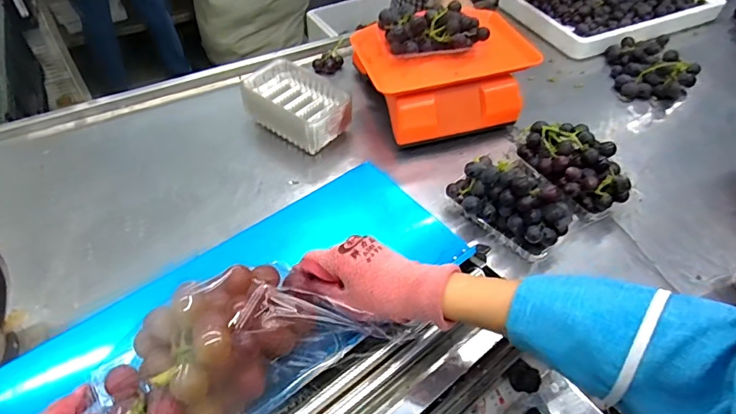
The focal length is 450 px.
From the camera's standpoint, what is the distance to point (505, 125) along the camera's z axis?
89.0 centimetres

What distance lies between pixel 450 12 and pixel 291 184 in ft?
1.40

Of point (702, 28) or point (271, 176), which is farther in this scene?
point (702, 28)

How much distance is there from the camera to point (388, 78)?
30.99 inches

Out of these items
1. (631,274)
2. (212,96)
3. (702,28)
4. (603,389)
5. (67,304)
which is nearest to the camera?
(603,389)

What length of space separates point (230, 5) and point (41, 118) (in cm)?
158.1

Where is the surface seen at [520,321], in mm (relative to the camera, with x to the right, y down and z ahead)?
(107, 81, 330)

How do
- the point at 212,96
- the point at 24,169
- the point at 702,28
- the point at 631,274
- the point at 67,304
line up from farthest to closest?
the point at 702,28
the point at 212,96
the point at 24,169
the point at 631,274
the point at 67,304

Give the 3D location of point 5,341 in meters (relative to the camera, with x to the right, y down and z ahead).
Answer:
(-0.454, 0.168, 0.549)

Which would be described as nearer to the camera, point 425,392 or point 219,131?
point 425,392

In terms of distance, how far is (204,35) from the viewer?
2375mm

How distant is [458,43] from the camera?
0.81m

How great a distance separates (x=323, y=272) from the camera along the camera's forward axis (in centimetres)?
39.1

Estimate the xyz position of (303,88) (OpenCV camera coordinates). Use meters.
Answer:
(-0.125, -0.229, 0.863)

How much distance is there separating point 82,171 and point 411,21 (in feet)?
2.05

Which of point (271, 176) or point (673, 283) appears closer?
point (673, 283)

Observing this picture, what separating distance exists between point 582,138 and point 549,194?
168 millimetres

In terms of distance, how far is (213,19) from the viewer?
2.28m

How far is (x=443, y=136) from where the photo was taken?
83.5 centimetres

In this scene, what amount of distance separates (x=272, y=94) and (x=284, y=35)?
5.849 ft

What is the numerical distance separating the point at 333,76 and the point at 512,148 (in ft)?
1.43

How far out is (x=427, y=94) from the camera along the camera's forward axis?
2.618ft

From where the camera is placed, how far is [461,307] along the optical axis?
347 mm
